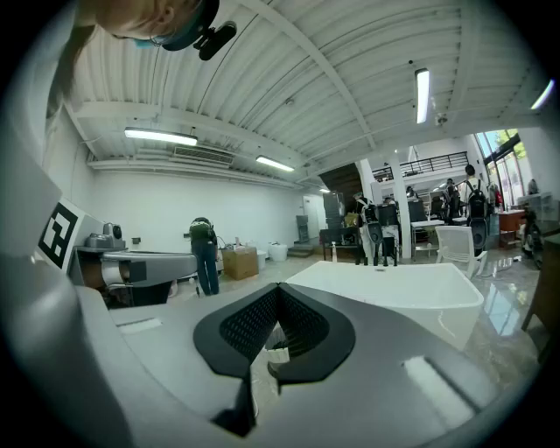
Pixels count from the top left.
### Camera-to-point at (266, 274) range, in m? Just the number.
2.84

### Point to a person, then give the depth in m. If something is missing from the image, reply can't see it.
(206, 255), 1.88 m

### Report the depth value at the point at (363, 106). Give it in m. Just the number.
1.57

